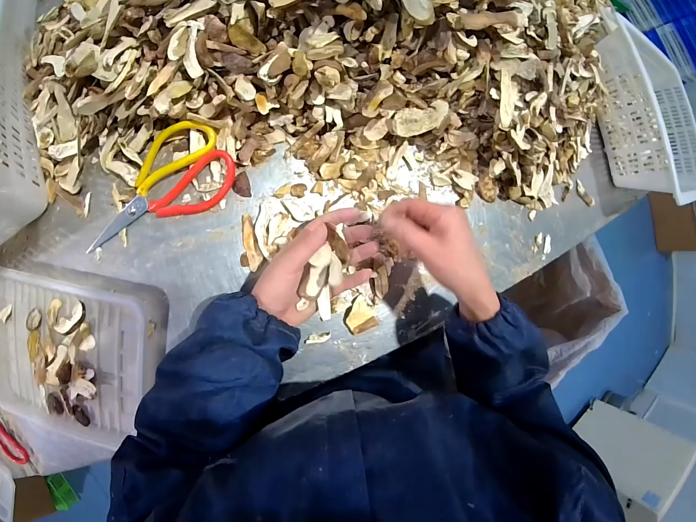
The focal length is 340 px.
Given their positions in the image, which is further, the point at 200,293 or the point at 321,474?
the point at 200,293

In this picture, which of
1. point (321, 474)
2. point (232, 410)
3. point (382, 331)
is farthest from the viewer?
point (382, 331)

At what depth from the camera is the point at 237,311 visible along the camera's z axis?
11.52 inches

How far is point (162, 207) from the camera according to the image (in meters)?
0.329

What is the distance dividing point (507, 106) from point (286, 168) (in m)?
0.271

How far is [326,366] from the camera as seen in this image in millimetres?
394

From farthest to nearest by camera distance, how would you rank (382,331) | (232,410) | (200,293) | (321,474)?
(382,331) → (200,293) → (232,410) → (321,474)

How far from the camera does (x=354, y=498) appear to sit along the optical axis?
0.602ft

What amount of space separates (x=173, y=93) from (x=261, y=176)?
14.1cm

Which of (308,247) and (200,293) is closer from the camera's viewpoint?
(308,247)

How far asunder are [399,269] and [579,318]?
690 millimetres

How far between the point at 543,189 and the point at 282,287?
42.7 cm

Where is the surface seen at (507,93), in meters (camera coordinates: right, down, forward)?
(0.188, -0.198, 0.324)

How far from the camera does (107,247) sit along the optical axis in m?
0.316

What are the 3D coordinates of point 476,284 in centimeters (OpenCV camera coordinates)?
(12.1, 2.1, 29.9)

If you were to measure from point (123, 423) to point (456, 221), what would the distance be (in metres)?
0.459

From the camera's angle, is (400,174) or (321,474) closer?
(321,474)

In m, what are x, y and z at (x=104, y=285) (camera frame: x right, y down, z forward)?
(-0.285, 0.025, 0.315)

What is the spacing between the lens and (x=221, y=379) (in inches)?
11.33

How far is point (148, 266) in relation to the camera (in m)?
0.330

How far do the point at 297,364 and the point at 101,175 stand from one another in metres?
0.338

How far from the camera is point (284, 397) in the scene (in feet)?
1.253

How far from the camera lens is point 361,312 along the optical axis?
1.291 ft
